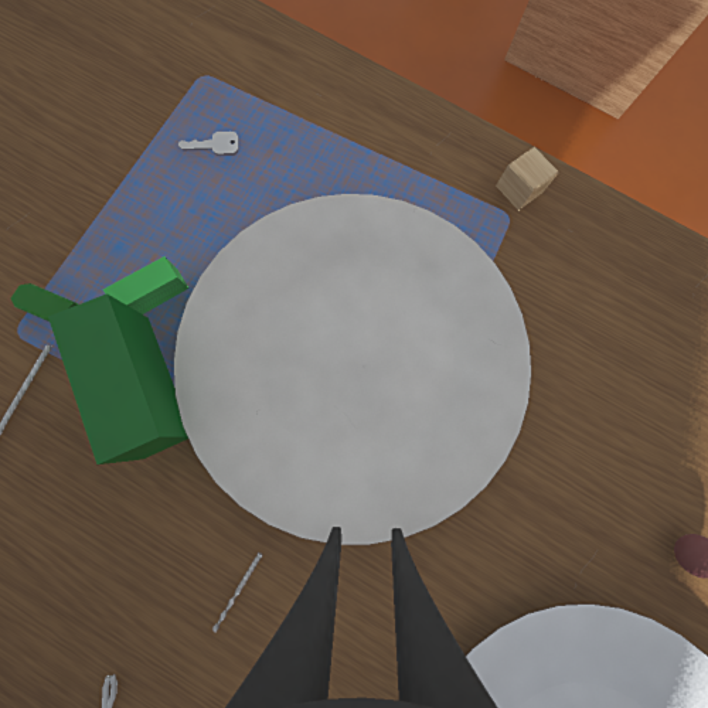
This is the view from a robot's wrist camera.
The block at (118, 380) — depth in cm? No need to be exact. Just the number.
23
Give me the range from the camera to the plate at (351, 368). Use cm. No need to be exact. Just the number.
28
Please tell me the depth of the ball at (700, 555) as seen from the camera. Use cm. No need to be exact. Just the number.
24
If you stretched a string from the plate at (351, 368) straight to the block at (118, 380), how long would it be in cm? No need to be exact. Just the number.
14
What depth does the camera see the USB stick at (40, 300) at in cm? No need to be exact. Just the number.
28
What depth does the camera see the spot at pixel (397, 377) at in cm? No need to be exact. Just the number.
28
